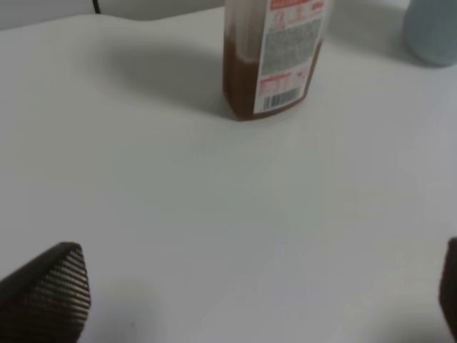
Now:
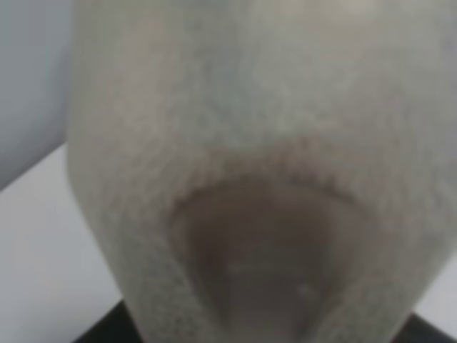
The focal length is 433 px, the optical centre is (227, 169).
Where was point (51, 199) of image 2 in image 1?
[204, 23]
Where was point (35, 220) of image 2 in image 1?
[187, 33]
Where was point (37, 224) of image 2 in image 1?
[190, 36]
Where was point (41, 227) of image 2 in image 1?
[195, 40]
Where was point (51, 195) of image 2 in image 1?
[203, 20]
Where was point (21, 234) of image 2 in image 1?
[173, 38]
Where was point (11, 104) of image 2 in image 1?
out of view
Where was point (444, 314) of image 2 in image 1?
out of view
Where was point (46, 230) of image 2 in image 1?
[200, 44]
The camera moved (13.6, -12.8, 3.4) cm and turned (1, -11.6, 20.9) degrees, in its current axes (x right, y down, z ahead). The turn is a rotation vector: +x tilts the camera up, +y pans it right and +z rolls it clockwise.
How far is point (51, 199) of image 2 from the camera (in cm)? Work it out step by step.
In image 1: (204, 23)
Lens distortion: small
Without the rotation = (204, 23) rotated by (-1, 11.6, -20.9) degrees = (241, 33)
Parallax in x = 241 − 51 = 190 px
Pixels from centre = 241 − 227 = 14 px
Depth = (focal length × move right − pixels from centre × move ahead) ÷ parallax = (433 × 13.6 − 14 × 3.4) ÷ 190 = (5888.8 − 47.6) ÷ 190 = 5841.2 ÷ 190 = 30.7 cm
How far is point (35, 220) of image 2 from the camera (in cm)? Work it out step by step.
In image 1: (187, 33)
Lens distortion: small
Without the rotation = (187, 33) rotated by (-1, 11.6, -20.9) degrees = (229, 49)
Parallax in x = 229 − 35 = 194 px
Pixels from centre = 229 − 227 = 2 px
Depth = (focal length × move right − pixels from centre × move ahead) ÷ parallax = (433 × 13.6 − 2 × 3.4) ÷ 194 = (5888.8 − 6.8) ÷ 194 = 5882 ÷ 194 = 30.3 cm
